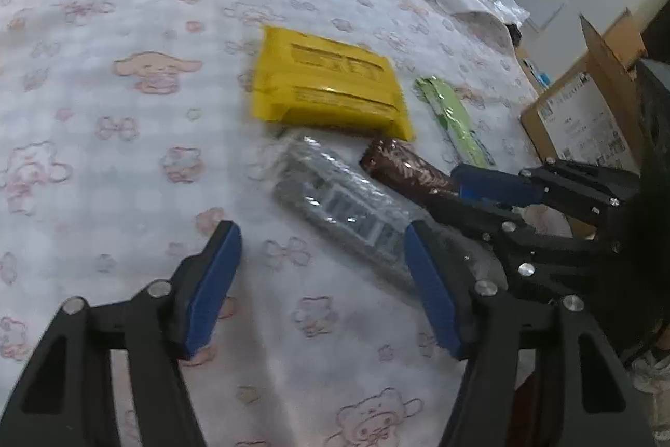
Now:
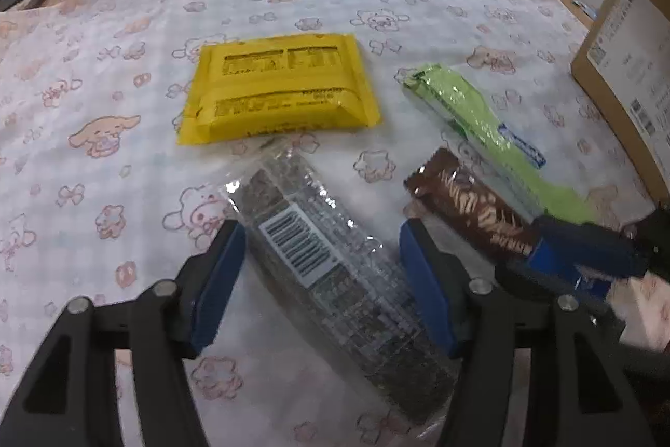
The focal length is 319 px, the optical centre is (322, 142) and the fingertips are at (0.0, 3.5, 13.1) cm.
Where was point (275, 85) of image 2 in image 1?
[341, 86]
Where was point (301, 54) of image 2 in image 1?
[357, 64]
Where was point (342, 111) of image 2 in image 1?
[392, 125]
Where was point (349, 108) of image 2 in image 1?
[398, 124]
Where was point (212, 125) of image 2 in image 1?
[291, 107]
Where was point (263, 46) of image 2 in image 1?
[324, 46]
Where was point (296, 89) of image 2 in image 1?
[358, 96]
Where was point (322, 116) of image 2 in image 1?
[377, 124]
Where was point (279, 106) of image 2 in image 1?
[349, 107]
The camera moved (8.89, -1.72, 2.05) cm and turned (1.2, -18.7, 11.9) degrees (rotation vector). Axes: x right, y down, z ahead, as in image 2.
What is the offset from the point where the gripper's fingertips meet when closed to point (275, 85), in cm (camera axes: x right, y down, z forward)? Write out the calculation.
Same point in image 1: (341, 86)
Lens distortion: small
With the camera's turn undone = (341, 86) rotated by (-1.2, 18.7, -11.9) degrees = (438, 75)
Shift in x = 438 - 275 = 163 px
Pixels from centre = 438 - 322 = 116 px
Depth = (focal length × move right - pixels from centre × move ahead) / shift = (319 × 8.89 - 116 × 2.05) / 163 = (2835.91 - 237.8) / 163 = 2598.11 / 163 = 15.9 cm
Right of the camera = (x - centre x) × depth / focal length = (275 - 322) × 15.9 / 319 = -2.3 cm
Down from the camera = (y - centre y) × depth / focal length = (85 - 142) × 15.9 / 319 = -2.8 cm
Offset = (right, down, depth) - fingertips = (-2.3, -2.8, 15.9) - (0.0, 3.5, 13.1) = (-2.3, -6.3, 2.8) cm
Between the fingers? no
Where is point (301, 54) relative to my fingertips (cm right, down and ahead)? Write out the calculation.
Same point in image 1: (357, 64)
Lens distortion: small
With the camera's turn undone = (357, 64) rotated by (-1.2, 18.7, -11.9) degrees = (451, 47)
Shift in x = 451 - 301 = 150 px
Pixels from centre = 451 - 322 = 129 px
Depth = (focal length × move right - pixels from centre × move ahead) / shift = (319 × 8.89 - 129 × 2.05) / 150 = (2835.91 - 264.45) / 150 = 2571.46 / 150 = 17.1 cm
Right of the camera ≈ -1.2 cm
Down from the camera ≈ -4.9 cm
Offset = (right, down, depth) - fingertips = (-1.2, -4.9, 17.1) - (0.0, 3.5, 13.1) = (-1.2, -8.4, 4.0) cm
Between the fingers? no
